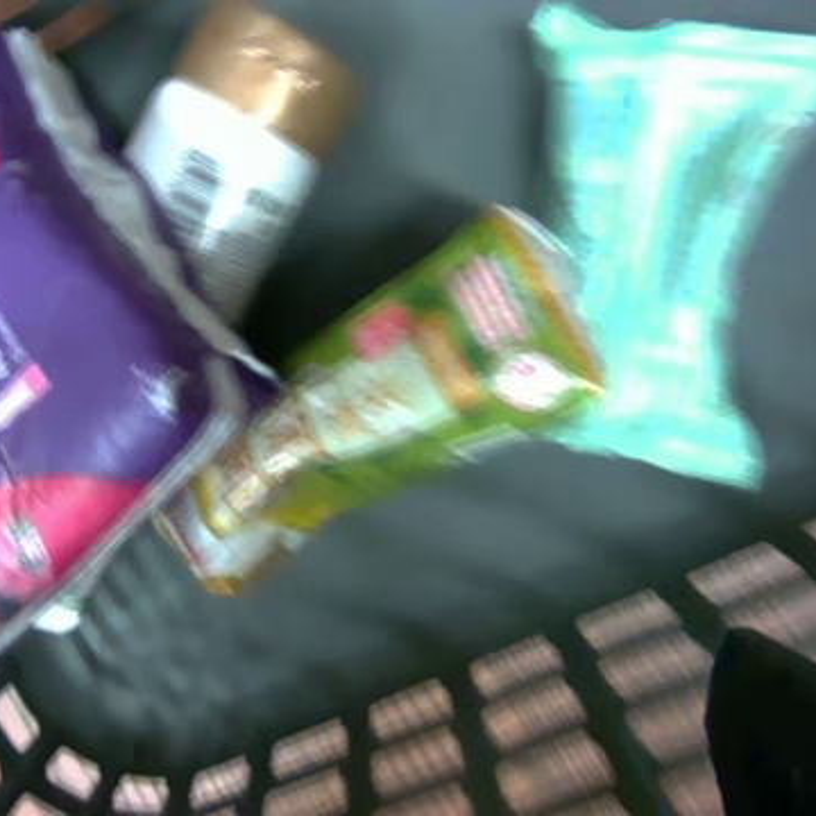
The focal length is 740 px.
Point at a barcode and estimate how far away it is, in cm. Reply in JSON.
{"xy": [196, 182], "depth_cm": 19.6}
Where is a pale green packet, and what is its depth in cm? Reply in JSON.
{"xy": [690, 100], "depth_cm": 19.4}
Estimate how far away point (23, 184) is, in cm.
16.0
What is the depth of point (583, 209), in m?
0.20
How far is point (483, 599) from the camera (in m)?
0.25
